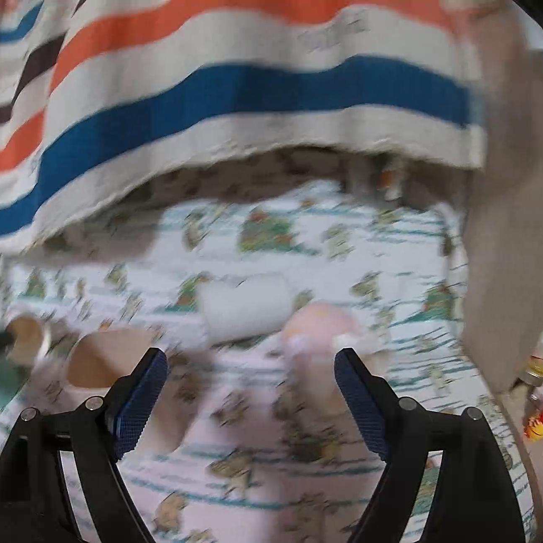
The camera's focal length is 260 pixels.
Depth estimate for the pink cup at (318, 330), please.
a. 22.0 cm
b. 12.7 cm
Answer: a
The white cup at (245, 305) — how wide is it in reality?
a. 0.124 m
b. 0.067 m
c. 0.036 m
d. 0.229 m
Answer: b
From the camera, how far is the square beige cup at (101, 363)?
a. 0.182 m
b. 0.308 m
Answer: a
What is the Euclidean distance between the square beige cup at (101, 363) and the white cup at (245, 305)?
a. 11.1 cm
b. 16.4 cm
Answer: b
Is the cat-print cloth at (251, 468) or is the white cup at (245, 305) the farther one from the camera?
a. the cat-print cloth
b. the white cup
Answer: b
